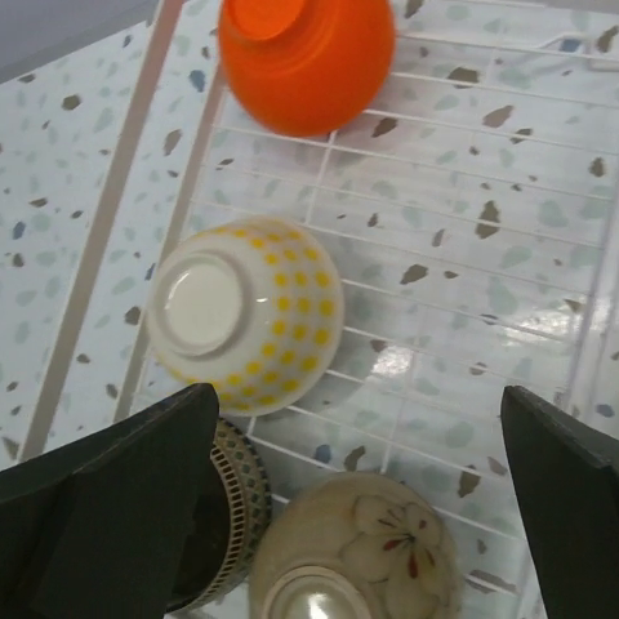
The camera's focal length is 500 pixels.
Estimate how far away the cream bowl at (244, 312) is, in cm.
26.7
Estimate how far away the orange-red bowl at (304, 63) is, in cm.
29.2
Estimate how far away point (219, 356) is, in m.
0.254
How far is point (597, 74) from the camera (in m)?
0.317
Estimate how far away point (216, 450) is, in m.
0.268
